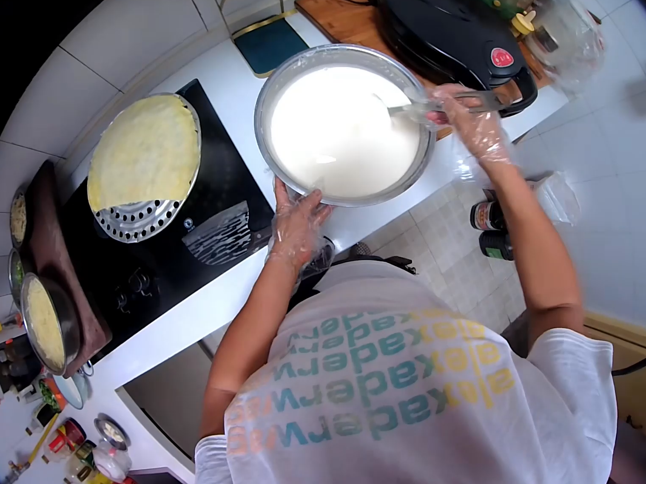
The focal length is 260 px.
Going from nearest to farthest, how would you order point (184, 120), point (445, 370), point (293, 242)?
point (445, 370) → point (293, 242) → point (184, 120)

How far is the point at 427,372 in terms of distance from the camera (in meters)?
0.159

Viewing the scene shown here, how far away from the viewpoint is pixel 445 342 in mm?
177

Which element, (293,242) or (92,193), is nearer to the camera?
(293,242)

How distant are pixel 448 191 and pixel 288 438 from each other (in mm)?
1423

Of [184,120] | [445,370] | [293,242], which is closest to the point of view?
[445,370]

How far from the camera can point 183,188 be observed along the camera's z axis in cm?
38.1

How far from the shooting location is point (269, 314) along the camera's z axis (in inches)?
12.03

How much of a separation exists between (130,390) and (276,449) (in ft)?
2.496

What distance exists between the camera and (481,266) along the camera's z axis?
1397mm

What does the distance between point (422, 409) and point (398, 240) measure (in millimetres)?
1192

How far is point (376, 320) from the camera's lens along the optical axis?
0.226 m

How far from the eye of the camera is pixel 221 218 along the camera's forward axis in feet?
1.573

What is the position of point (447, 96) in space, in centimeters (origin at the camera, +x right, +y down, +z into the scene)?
(14.8, -17.6, 25.2)

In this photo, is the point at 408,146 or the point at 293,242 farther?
the point at 408,146

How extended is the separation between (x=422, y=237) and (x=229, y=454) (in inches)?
50.92

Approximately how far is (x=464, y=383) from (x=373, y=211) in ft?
1.266

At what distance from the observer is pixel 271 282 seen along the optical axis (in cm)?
32.0

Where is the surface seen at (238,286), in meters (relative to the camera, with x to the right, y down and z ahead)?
(-0.163, 0.085, 0.480)

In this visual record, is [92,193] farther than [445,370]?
Yes

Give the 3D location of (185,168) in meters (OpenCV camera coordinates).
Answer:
(-0.228, -0.123, 0.380)

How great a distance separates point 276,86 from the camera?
1.226 ft

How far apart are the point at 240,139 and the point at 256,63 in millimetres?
197
